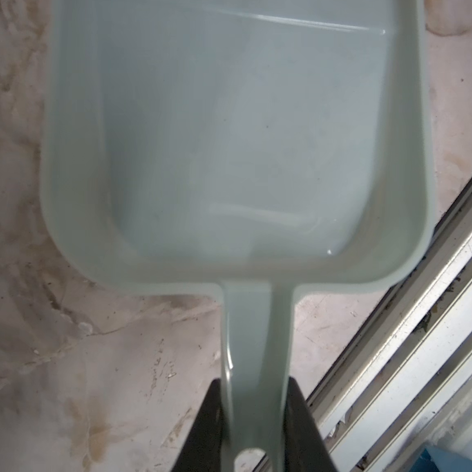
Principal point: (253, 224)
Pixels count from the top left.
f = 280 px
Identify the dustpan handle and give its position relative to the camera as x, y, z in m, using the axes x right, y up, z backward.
(0.002, -0.025, -0.081)
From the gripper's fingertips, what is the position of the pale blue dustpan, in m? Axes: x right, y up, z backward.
(-0.004, 0.075, -0.011)
